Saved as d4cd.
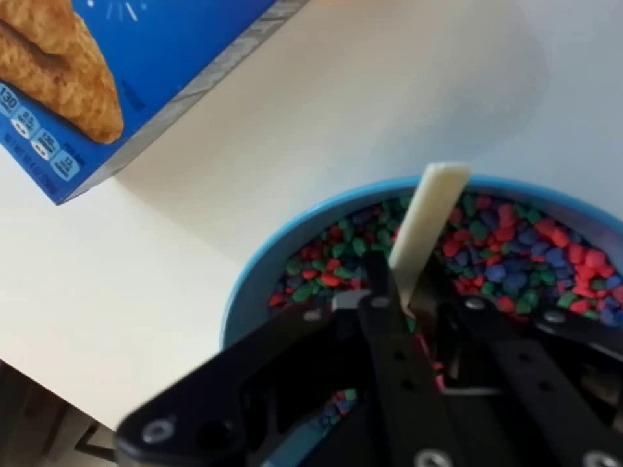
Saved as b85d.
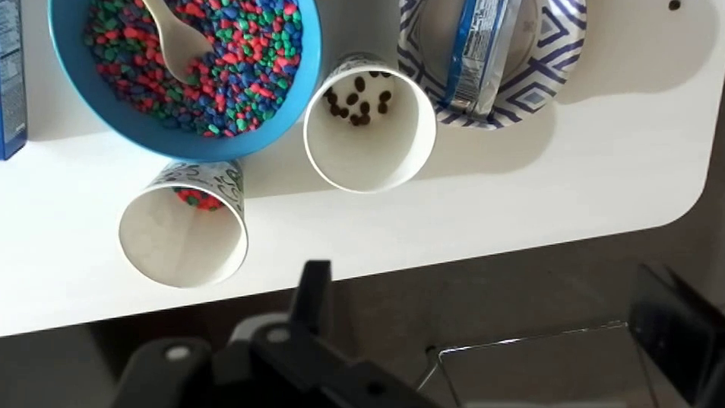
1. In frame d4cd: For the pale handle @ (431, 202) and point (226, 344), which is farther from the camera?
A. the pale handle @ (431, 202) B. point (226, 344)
B. point (226, 344)
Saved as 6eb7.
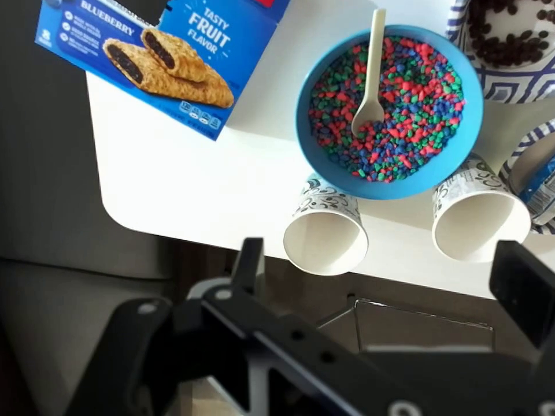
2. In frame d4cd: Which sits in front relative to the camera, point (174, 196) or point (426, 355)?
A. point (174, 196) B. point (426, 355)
B. point (426, 355)
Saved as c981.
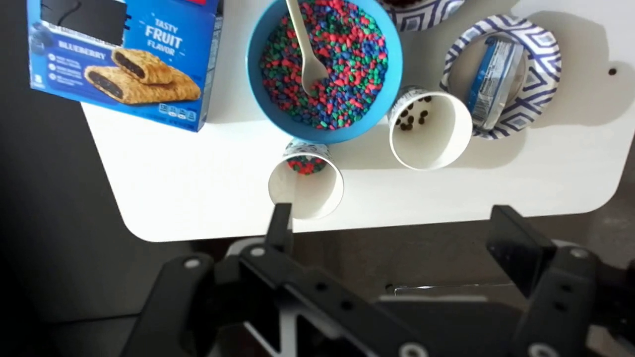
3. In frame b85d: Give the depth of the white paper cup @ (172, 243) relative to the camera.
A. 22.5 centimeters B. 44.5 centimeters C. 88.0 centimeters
B. 44.5 centimeters
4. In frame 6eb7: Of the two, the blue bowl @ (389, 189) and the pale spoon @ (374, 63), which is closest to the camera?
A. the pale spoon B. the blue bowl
A. the pale spoon
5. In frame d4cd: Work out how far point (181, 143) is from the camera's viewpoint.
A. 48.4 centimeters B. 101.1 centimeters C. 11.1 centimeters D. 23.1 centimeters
D. 23.1 centimeters
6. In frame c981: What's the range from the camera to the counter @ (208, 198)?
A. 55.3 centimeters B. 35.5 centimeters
A. 55.3 centimeters
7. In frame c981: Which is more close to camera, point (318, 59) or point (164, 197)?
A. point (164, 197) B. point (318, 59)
B. point (318, 59)
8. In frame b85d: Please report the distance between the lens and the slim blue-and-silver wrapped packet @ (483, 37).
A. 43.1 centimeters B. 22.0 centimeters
A. 43.1 centimeters
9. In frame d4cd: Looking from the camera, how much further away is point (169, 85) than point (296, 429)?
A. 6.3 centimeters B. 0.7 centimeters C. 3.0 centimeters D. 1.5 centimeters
A. 6.3 centimeters
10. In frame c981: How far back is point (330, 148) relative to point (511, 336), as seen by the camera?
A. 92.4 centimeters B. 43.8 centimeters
B. 43.8 centimeters
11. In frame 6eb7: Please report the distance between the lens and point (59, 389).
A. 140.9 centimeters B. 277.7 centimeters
A. 140.9 centimeters
